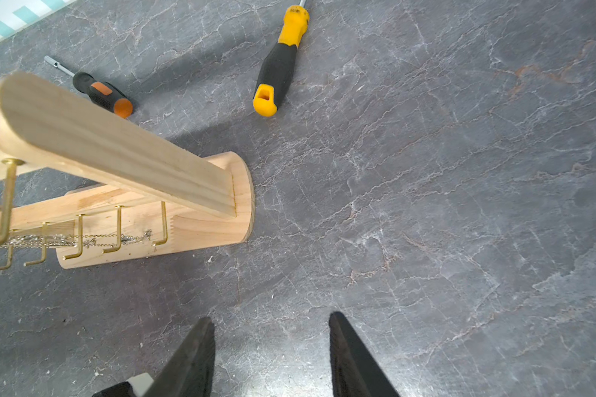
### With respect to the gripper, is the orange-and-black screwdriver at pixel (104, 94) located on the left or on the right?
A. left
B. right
A.

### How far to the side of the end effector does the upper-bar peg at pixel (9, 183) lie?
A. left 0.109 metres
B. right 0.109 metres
A.

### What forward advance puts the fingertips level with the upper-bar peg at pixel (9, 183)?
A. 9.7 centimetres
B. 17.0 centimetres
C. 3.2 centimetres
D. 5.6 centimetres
C.

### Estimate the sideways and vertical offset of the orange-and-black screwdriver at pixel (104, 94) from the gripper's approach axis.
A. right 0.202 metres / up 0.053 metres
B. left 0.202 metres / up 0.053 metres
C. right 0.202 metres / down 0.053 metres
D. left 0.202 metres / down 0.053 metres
B.

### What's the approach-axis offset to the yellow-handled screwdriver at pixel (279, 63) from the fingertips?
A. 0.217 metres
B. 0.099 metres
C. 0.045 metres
A.

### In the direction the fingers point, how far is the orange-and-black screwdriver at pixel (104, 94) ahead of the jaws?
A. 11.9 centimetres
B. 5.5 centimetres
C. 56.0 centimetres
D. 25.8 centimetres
D.

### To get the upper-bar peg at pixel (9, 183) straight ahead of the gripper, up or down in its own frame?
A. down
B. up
B.

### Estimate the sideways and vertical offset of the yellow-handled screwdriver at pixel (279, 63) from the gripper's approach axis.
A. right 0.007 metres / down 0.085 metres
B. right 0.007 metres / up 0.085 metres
B.

